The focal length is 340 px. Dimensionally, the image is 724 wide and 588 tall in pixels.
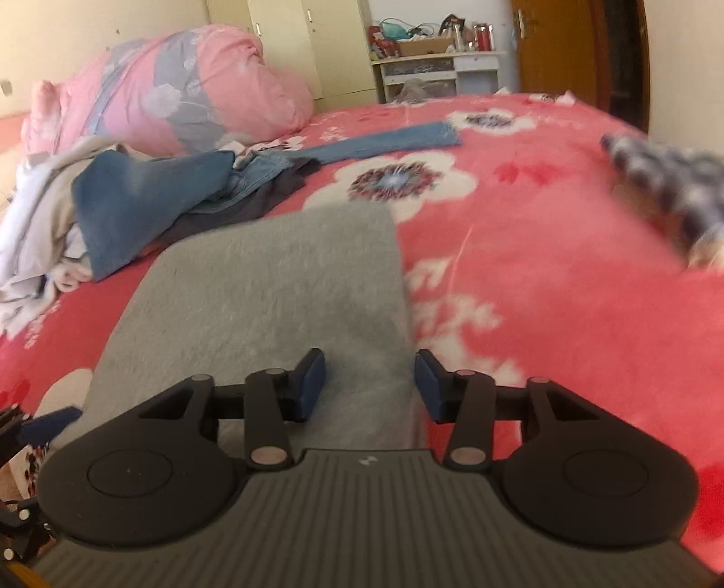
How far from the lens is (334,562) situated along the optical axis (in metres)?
0.036

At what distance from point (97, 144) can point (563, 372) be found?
0.918m

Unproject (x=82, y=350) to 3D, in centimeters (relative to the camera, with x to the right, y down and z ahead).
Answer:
(-37.3, 8.1, 31.5)

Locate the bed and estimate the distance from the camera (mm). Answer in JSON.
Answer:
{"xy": [565, 281], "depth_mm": 246}

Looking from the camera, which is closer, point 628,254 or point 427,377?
point 427,377

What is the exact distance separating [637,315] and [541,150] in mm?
407

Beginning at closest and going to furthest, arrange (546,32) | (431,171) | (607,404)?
(607,404)
(431,171)
(546,32)

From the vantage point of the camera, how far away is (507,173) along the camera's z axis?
0.438 meters

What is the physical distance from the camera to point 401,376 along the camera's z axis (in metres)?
0.134

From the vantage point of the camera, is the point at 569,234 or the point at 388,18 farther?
the point at 388,18

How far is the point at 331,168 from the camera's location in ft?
1.921

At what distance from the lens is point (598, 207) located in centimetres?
32.8

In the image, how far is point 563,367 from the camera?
0.182 metres

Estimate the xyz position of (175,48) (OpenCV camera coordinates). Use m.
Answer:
(-0.595, -0.730, 0.715)

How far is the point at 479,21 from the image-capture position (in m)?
1.854

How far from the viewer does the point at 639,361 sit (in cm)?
16.6

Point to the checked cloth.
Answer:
(669, 186)

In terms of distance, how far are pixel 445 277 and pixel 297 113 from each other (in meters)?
0.957

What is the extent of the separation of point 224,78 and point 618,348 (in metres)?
1.053
